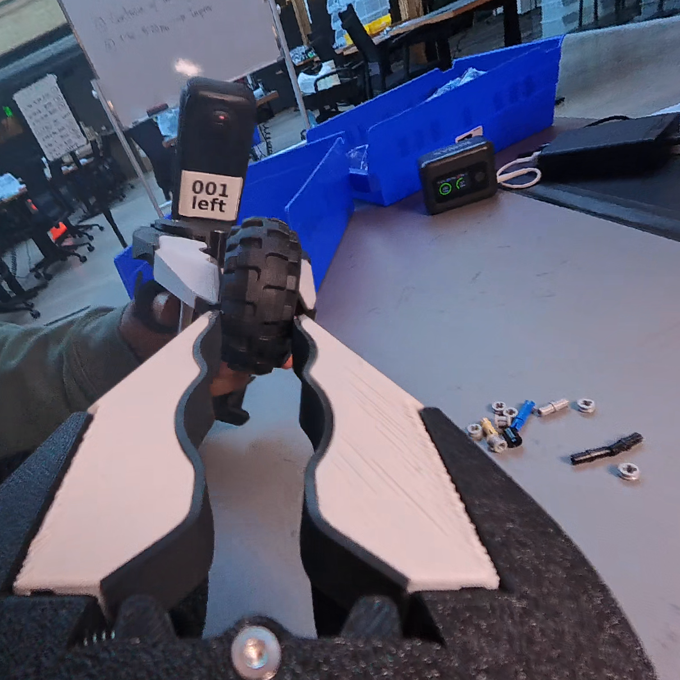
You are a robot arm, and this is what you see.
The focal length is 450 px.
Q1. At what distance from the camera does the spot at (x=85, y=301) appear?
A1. The camera is 318.0 cm from the spot at (x=85, y=301).

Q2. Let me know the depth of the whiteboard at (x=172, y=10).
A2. Roughly 207.7 cm.

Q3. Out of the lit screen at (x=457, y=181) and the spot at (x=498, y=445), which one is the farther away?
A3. It would be the lit screen at (x=457, y=181).

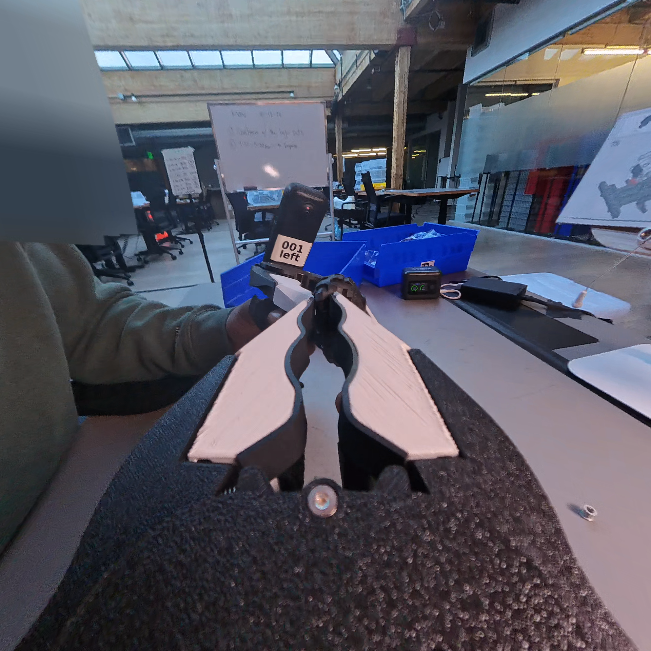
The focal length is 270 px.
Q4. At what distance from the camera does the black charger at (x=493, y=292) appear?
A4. The camera is 51.8 cm from the black charger at (x=493, y=292).

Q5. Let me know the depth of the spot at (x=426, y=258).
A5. Roughly 66.1 cm.

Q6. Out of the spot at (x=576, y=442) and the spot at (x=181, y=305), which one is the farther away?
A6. It would be the spot at (x=181, y=305).

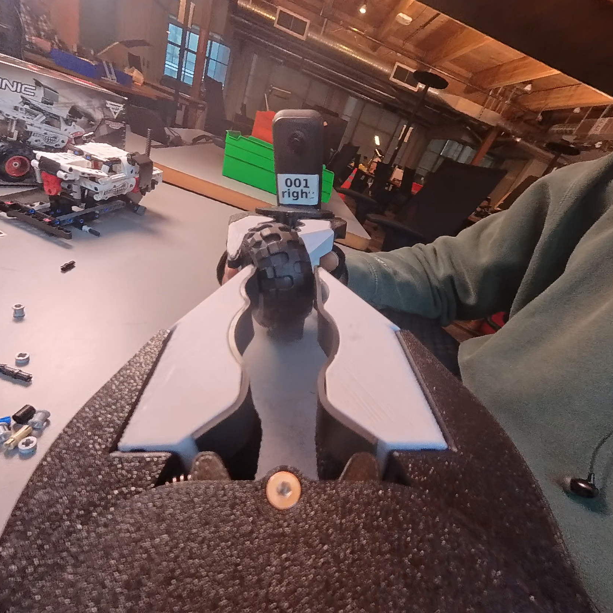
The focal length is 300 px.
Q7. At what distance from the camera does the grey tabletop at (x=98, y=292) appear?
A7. The camera is 27.3 cm from the grey tabletop at (x=98, y=292).

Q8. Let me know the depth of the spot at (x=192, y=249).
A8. Roughly 41.9 cm.

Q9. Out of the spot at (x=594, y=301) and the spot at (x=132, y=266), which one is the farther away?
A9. It would be the spot at (x=132, y=266).

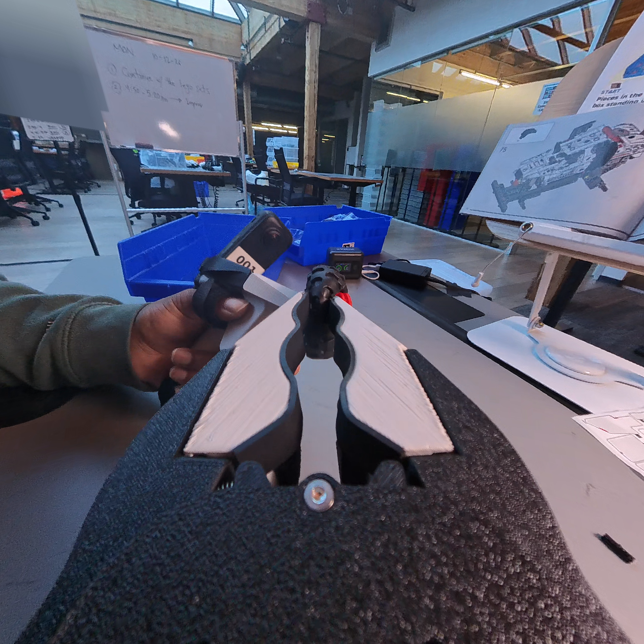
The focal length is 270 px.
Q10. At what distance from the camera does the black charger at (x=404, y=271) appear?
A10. The camera is 57.2 cm from the black charger at (x=404, y=271).

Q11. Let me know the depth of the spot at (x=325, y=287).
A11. Roughly 13.8 cm.

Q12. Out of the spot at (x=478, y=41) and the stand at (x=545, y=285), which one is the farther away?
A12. It would be the spot at (x=478, y=41).

